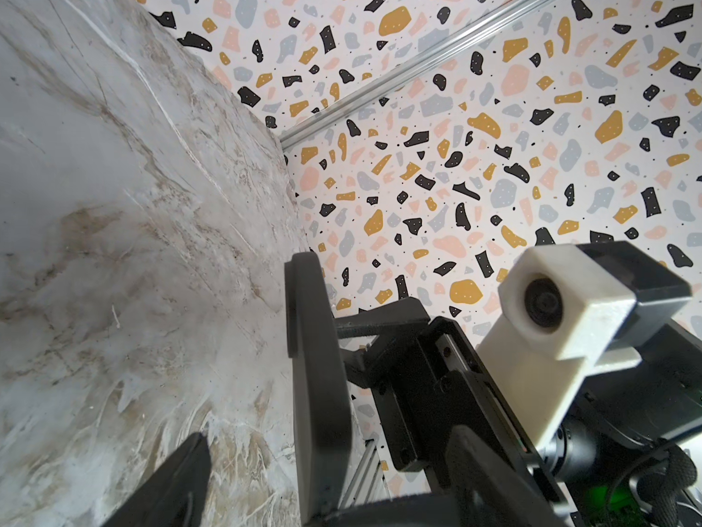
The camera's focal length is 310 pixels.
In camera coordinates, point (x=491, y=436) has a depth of 13.6 centimeters.
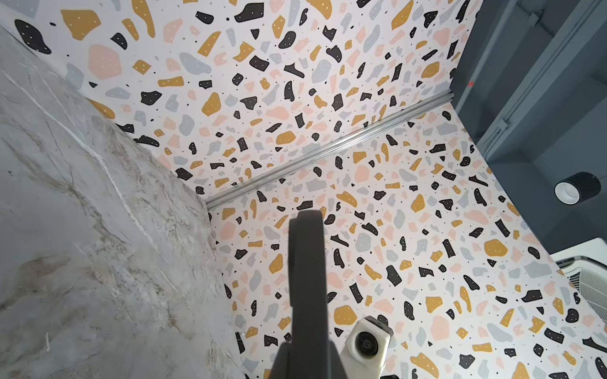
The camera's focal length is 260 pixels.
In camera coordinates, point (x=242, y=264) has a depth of 82.8 centimeters.
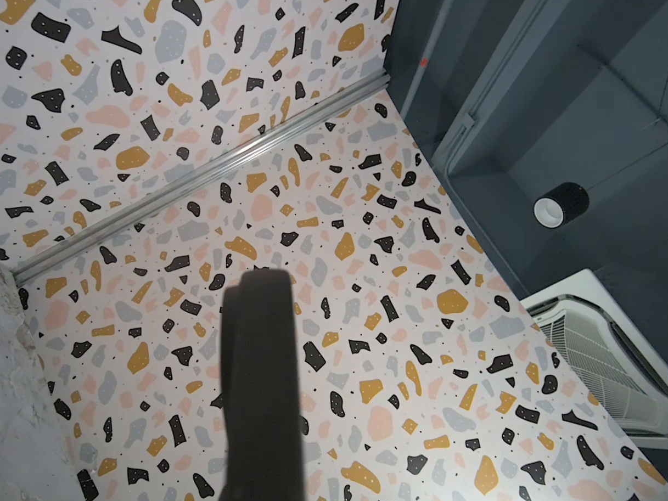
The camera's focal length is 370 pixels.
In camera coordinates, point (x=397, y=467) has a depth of 70.7 centimeters.
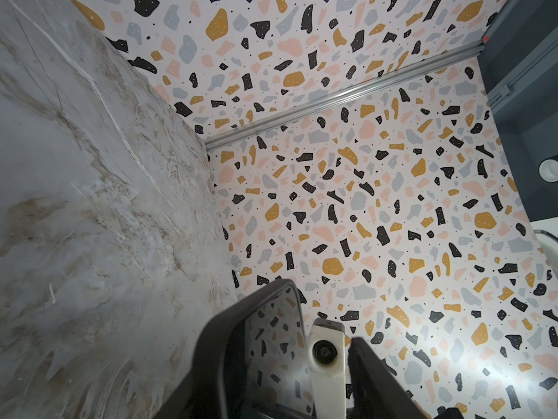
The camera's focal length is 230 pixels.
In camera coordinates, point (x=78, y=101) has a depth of 32.6 centimeters.
